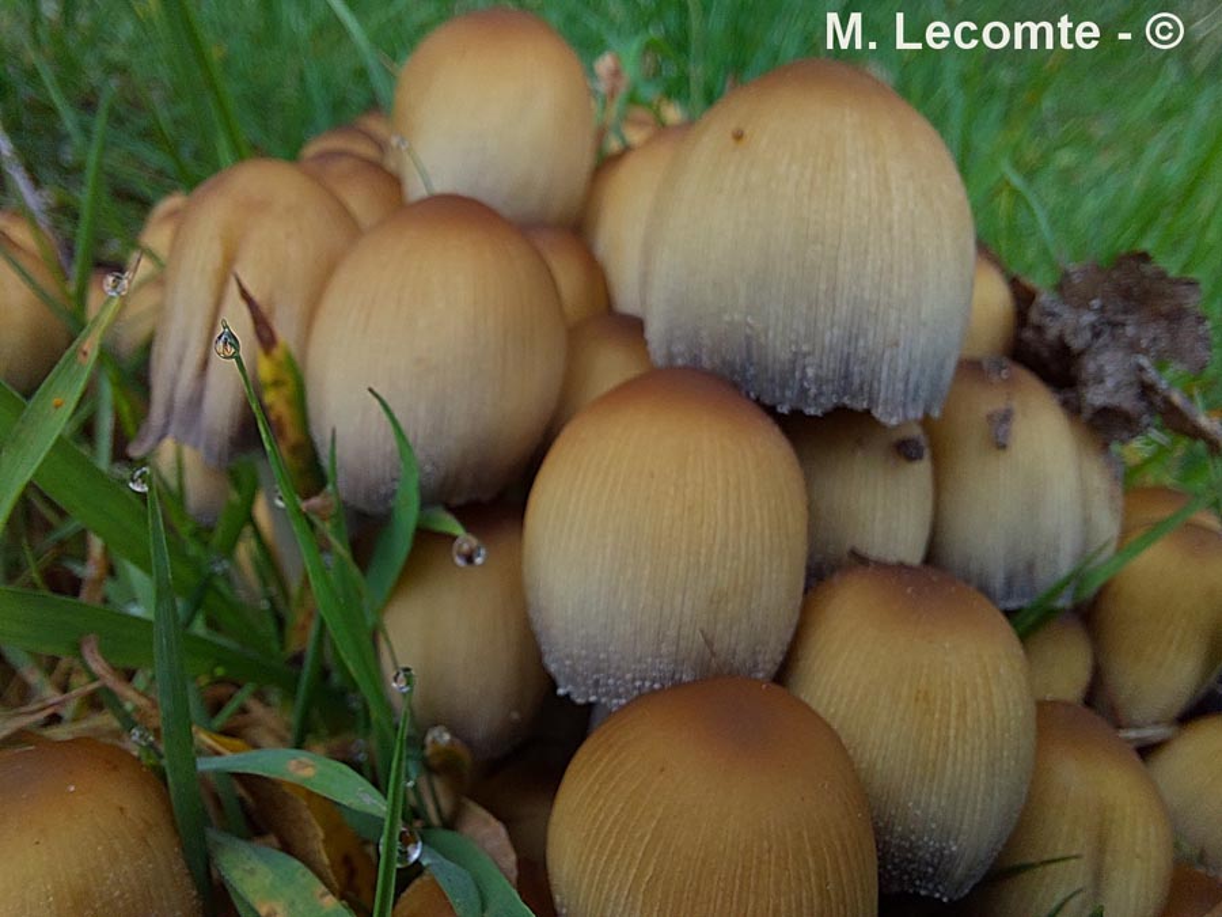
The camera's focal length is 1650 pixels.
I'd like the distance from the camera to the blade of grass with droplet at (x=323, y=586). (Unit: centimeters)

13.5 centimeters

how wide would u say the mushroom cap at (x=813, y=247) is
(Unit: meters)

0.029 meters

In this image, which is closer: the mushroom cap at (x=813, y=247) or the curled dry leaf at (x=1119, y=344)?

the mushroom cap

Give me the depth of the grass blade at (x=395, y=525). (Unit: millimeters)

147 millimeters

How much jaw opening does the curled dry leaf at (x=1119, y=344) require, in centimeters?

1.7 centimeters

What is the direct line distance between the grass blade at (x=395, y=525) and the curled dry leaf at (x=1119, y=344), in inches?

3.0 inches

